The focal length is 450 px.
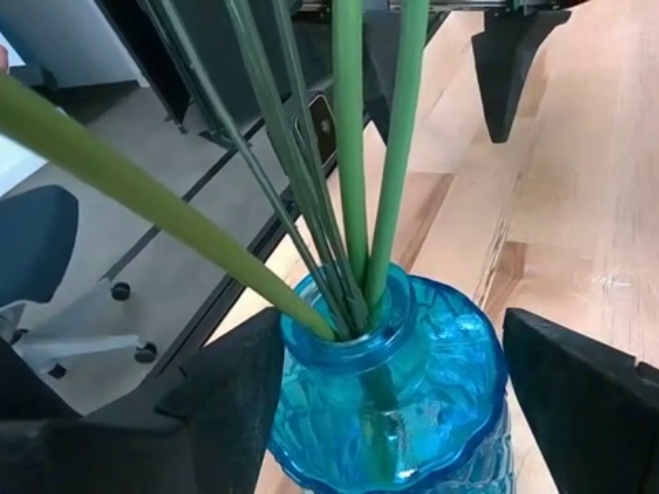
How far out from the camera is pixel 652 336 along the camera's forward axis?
17.8 cm

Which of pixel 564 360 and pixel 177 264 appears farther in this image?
pixel 177 264

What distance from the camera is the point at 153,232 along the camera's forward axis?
2.020 m

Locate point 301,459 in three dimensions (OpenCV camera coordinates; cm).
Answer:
(-0.6, 4.8, 10.1)

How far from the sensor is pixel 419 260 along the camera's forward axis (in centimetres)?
25.0

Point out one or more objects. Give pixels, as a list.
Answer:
- blue glass vase [385, 378]

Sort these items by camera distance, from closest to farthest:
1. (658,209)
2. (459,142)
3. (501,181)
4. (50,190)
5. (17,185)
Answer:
(658,209) → (501,181) → (459,142) → (50,190) → (17,185)

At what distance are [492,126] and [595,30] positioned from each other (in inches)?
8.22

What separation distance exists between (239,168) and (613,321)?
2.156 m

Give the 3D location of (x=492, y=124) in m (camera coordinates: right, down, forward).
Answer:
(0.105, -0.080, 0.281)

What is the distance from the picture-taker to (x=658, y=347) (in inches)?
6.83

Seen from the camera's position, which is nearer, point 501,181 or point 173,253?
point 501,181

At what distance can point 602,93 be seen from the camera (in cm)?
31.2

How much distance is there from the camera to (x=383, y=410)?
9.7cm

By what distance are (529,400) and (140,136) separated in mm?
3160

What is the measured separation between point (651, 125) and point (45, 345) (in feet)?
5.304

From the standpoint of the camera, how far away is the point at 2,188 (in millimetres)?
2835

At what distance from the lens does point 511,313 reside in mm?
100
